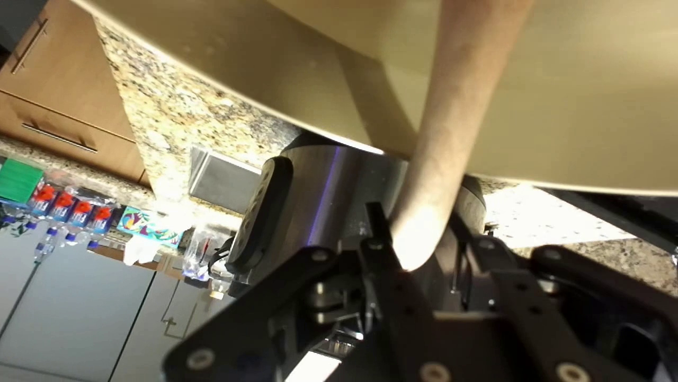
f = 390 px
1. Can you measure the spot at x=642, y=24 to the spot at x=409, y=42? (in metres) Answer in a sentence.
The straight-line distance between the spot at x=642, y=24 and the spot at x=409, y=42 is 0.075 meters.
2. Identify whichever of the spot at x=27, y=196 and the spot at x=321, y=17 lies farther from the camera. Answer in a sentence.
Of the pair the spot at x=27, y=196 and the spot at x=321, y=17, the one farther out is the spot at x=27, y=196.
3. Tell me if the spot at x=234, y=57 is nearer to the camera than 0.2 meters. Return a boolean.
True
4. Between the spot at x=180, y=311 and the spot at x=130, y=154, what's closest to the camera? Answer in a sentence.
The nearer to the camera, of the spot at x=180, y=311 and the spot at x=130, y=154, is the spot at x=130, y=154.
